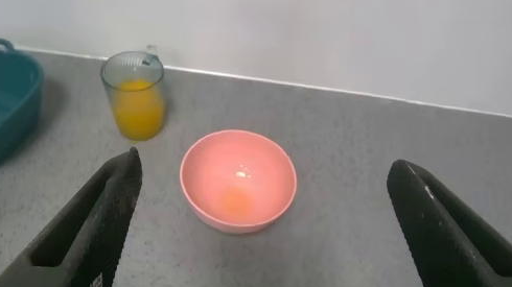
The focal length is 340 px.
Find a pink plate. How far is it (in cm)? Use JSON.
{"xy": [236, 167], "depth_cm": 49.6}
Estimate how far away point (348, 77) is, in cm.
63.6
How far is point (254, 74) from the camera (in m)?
0.648
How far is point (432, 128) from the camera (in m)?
0.629
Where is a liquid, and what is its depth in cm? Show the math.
Pixel: (137, 104)
Opposite edges: (138, 79), (138, 140)
Apparent span = 140 - 79 = 61 px
Real span ~ 9.2 cm
Depth = focal length * real span / apparent span = 340 * 9.2 / 61 = 51.3 cm
